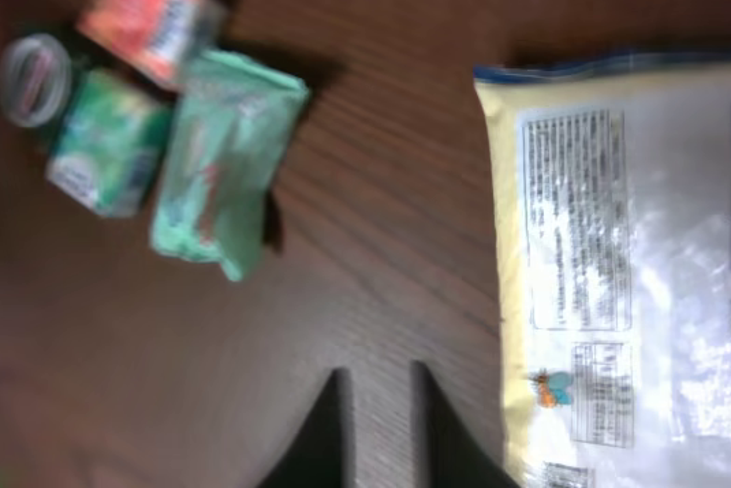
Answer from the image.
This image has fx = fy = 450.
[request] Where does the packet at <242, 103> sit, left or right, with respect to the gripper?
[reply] Left.
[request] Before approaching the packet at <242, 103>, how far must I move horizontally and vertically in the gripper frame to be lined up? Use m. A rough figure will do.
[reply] Left by 0.06 metres, then up by 0.04 metres.
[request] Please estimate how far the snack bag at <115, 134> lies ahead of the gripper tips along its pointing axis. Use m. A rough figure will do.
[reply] 0.18 metres.
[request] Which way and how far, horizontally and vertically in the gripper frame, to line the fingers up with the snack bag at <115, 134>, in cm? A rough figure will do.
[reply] Left by 15 centimetres, then up by 2 centimetres.
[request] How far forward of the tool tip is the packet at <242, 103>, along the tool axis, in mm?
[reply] 152 millimetres.
